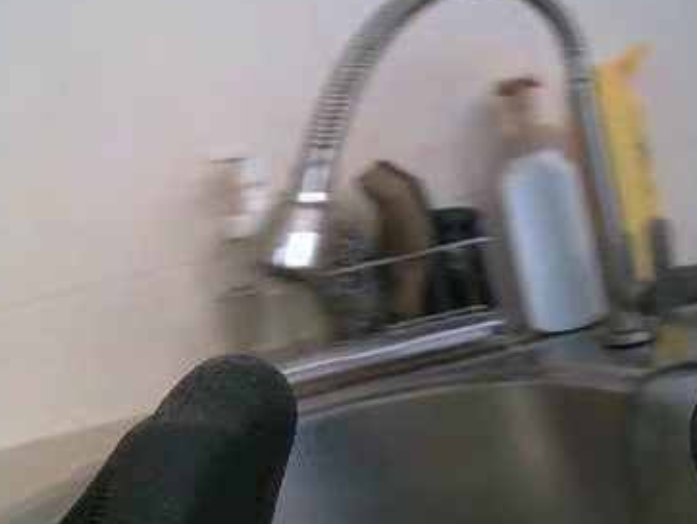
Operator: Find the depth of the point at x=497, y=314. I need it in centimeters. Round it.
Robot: It's 57 cm away.
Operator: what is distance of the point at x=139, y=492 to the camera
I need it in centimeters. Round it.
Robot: Looks like 7 cm.
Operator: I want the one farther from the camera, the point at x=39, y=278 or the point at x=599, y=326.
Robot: The point at x=39, y=278 is farther.
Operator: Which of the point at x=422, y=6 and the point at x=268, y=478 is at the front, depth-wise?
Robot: The point at x=268, y=478 is closer to the camera.
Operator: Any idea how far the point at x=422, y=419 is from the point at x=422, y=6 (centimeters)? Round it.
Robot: The distance is about 27 cm.
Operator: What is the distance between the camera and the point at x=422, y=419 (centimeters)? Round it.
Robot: It's 54 cm away.
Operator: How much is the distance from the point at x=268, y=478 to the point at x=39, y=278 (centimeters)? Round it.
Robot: Close to 61 cm.
